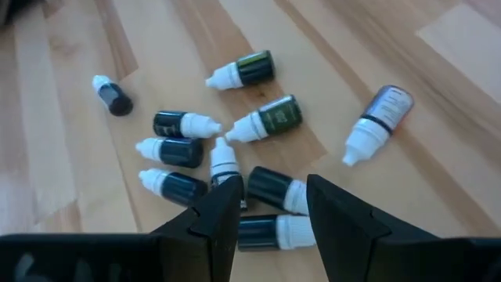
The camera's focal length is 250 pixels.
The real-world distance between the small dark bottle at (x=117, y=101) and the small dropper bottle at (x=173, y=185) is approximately 8.9 centimeters.
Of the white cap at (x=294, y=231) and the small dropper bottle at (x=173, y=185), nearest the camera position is the white cap.
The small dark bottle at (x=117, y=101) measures 1.6 centimeters across.
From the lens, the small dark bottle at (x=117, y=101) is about 19.4 centimeters away.
